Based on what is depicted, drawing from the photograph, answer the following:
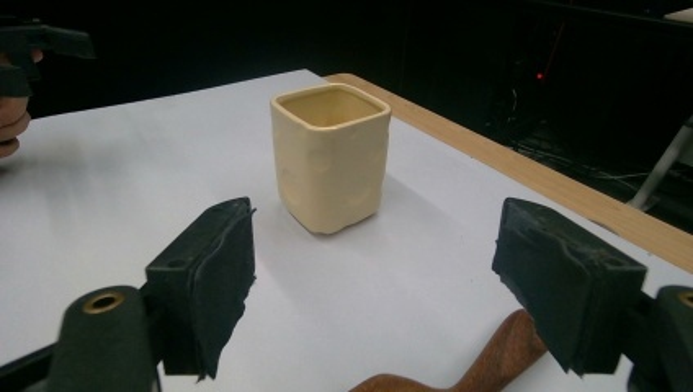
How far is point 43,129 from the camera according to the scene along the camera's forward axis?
1.516 feet

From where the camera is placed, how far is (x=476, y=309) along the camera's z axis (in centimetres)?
26.6

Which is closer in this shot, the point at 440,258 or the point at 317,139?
the point at 317,139

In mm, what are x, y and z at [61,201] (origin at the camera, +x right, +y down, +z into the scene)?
(-284, 6, 352)

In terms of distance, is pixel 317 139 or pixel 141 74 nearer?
pixel 317 139

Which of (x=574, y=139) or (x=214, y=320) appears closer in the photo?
(x=214, y=320)

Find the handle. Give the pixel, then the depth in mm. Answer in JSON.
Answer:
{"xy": [491, 360], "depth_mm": 208}

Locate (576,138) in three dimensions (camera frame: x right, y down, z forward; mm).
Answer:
(1000, -250, 1533)

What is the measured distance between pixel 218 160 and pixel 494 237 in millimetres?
314

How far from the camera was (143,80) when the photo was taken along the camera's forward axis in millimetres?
632

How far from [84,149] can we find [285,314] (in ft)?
1.161

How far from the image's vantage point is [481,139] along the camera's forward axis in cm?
52.5

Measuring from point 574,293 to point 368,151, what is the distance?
230 mm

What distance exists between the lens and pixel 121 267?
0.949ft

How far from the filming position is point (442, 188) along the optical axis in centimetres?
39.2

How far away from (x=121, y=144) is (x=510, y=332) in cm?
46.8

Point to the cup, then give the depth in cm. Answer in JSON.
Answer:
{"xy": [330, 160], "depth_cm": 27.3}

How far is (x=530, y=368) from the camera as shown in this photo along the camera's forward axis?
9.04 inches

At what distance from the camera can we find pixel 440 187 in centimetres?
39.4
